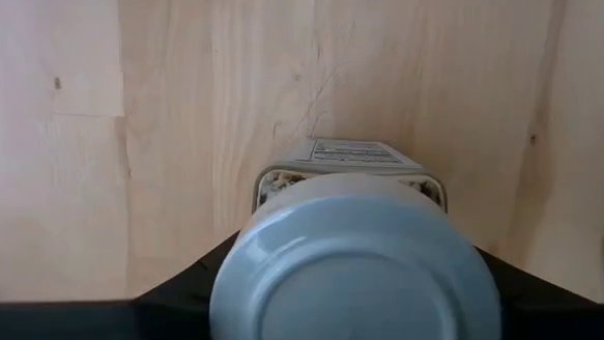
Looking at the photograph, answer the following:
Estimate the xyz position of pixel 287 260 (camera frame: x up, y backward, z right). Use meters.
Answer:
(-0.013, -0.047, -0.002)

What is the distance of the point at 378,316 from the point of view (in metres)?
0.05

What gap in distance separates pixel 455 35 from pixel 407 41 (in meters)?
0.02

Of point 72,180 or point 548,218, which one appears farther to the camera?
point 72,180

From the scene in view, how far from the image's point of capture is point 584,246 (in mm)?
146

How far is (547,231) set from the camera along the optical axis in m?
0.15

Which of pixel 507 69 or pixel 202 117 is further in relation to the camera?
pixel 202 117

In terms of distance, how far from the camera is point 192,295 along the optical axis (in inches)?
2.34

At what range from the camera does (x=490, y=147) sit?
14.5 cm

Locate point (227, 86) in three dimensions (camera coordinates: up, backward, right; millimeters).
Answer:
(39, -158, -35)

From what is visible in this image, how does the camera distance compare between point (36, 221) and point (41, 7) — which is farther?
point (36, 221)

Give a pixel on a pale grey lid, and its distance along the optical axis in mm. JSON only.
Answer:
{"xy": [355, 280], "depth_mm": 47}

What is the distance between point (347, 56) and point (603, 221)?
0.432 ft

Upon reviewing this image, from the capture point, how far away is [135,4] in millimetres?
158

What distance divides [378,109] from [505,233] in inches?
3.17

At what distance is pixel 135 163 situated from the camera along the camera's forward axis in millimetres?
172

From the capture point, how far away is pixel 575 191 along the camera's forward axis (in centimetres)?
14.3

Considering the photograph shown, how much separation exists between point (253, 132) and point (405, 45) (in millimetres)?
77
